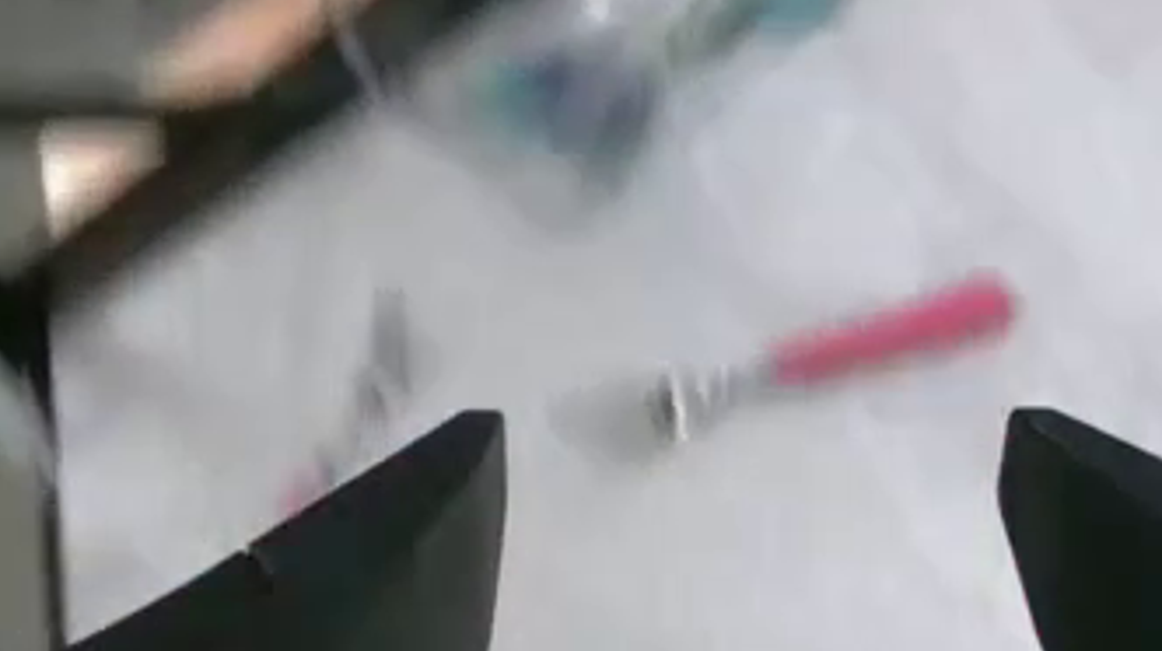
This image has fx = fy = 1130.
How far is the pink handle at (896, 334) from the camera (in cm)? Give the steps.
Physical span: about 9.9 cm
Edges: (771, 376), (1010, 297)
Span in the image = sqrt((1010 - 771)^2 + (376 - 297)^2) = 252 px
Distance = focal length * physical span / span in the image = 1130 * 9.9 / 252 = 44.4 cm
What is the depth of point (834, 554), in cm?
42.1
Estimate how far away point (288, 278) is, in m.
0.635
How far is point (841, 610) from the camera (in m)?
0.411
